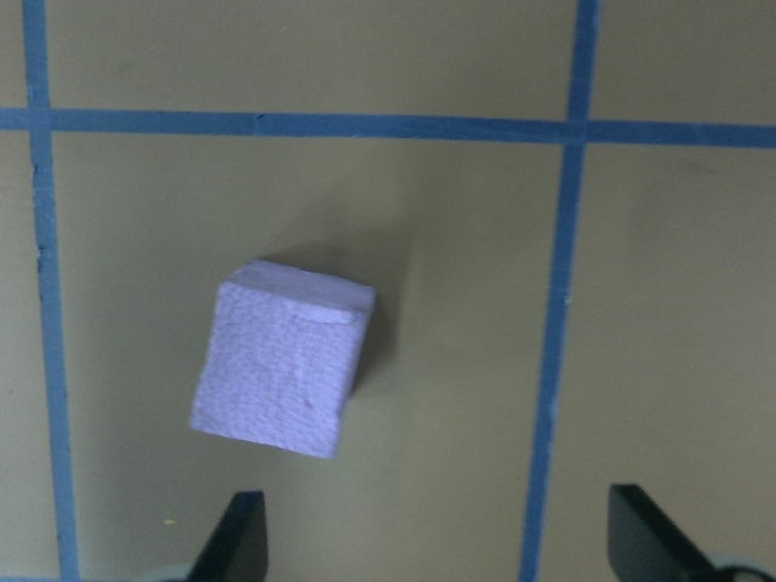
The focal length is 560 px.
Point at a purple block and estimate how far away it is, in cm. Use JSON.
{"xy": [289, 326], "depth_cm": 21.0}
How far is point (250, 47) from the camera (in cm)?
24.4
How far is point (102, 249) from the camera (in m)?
0.260
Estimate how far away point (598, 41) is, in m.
0.243
